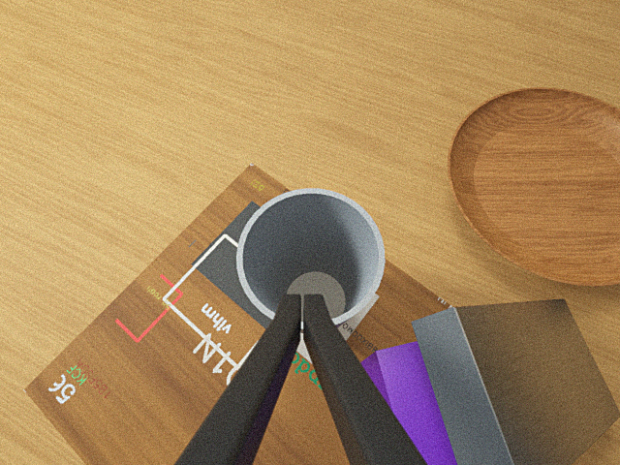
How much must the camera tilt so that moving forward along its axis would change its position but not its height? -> 67 deg
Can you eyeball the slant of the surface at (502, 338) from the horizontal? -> 41 deg
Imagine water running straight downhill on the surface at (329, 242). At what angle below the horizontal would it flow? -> 84 deg
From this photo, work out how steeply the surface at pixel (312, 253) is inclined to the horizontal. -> 84 deg
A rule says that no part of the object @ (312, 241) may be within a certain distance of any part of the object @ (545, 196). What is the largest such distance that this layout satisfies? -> 101 millimeters
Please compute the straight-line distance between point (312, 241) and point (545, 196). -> 206 millimeters
